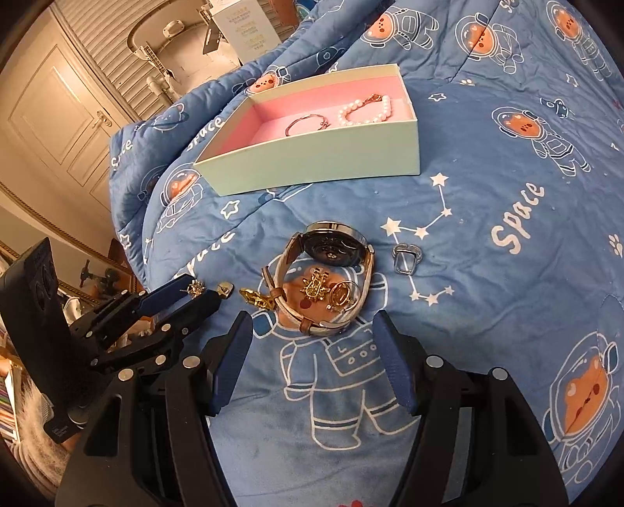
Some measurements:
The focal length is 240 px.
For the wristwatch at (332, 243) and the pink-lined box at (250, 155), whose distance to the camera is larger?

The pink-lined box is the more distant one.

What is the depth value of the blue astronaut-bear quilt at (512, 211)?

I'd say 11.8 centimeters.

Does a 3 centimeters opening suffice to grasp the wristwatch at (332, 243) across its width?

No.

